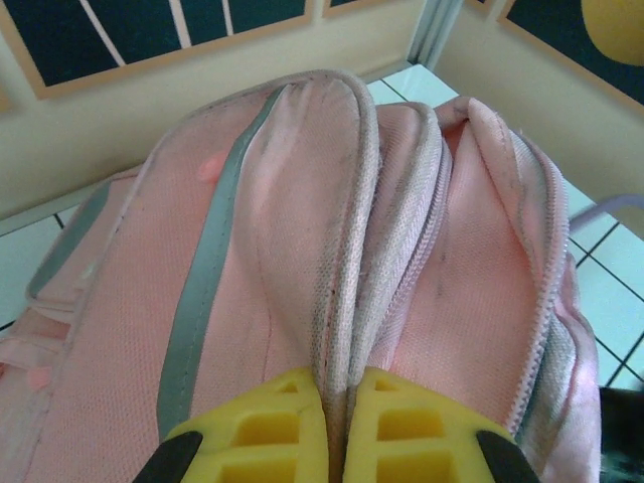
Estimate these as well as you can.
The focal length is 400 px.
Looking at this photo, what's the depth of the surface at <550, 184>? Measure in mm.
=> 107 millimetres from the camera.
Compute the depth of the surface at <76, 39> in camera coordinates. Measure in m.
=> 0.356 metres from the camera.
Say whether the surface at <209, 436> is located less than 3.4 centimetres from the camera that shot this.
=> No
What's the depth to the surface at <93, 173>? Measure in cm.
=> The camera is 45.9 centimetres from the surface at <93, 173>.
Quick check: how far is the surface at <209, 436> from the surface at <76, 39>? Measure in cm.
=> About 41.7 centimetres, straight-line.
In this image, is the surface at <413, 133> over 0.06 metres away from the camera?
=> Yes
